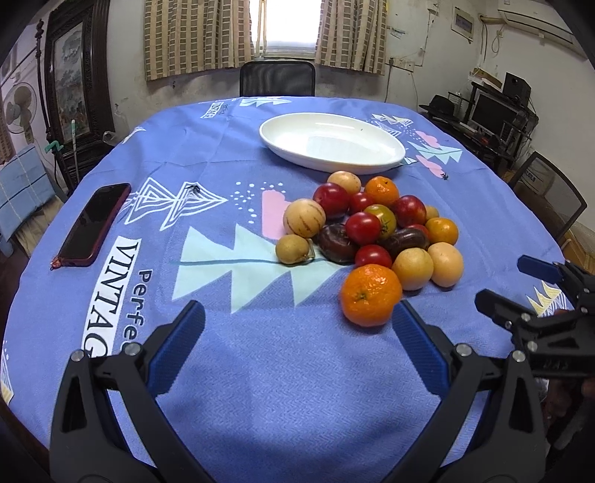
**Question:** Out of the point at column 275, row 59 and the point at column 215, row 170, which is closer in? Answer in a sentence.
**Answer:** Of the point at column 275, row 59 and the point at column 215, row 170, the one in front from the camera's view is the point at column 215, row 170.

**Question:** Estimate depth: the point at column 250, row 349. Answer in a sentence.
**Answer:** In camera coordinates, the point at column 250, row 349 has a depth of 14.4 centimetres.

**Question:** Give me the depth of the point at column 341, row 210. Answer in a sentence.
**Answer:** From the viewpoint of this photo, the point at column 341, row 210 is 23.7 centimetres away.

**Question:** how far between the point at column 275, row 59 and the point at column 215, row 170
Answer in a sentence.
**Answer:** From the point at column 275, row 59 to the point at column 215, row 170 it is 129.9 centimetres.

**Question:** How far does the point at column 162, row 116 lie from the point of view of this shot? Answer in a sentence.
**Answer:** The depth at the point at column 162, row 116 is 54.0 centimetres.

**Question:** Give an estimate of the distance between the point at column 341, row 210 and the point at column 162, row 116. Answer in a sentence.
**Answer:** The Euclidean distance from the point at column 341, row 210 to the point at column 162, row 116 measures 64.8 centimetres.

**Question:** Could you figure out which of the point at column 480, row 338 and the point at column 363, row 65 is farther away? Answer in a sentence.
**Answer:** Of the point at column 480, row 338 and the point at column 363, row 65, the one farther from the camera is the point at column 363, row 65.

